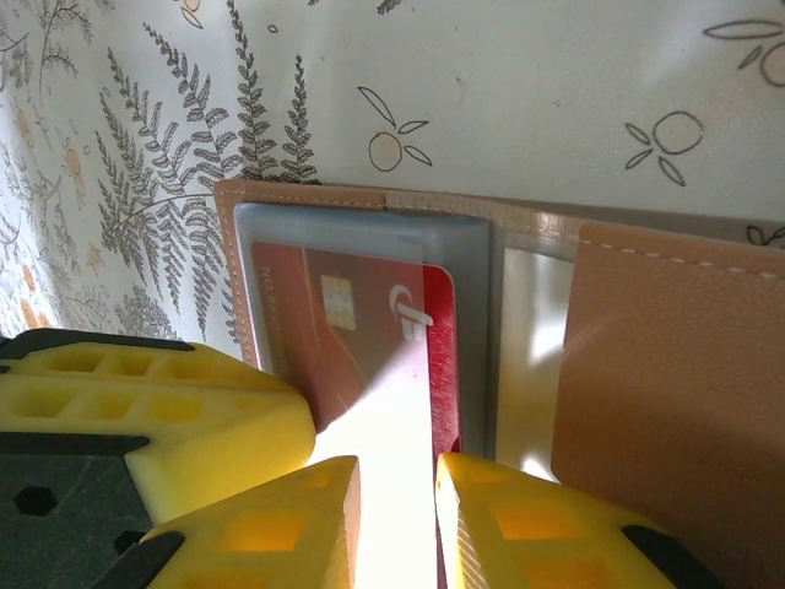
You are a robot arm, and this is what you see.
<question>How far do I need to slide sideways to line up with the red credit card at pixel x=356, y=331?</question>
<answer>0.9 centimeters left</answer>
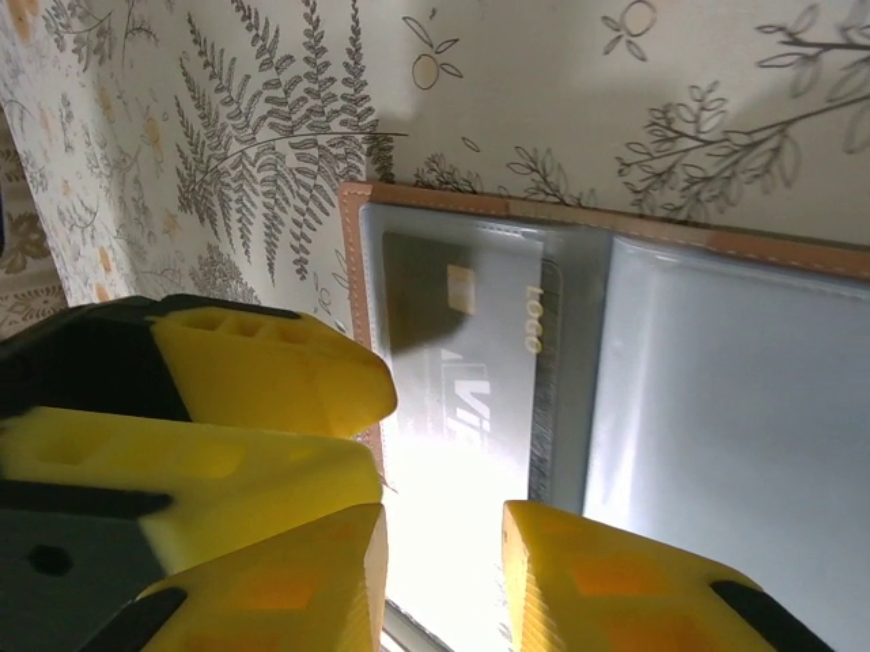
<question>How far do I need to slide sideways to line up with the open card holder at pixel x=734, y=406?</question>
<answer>5.0 centimeters right</answer>
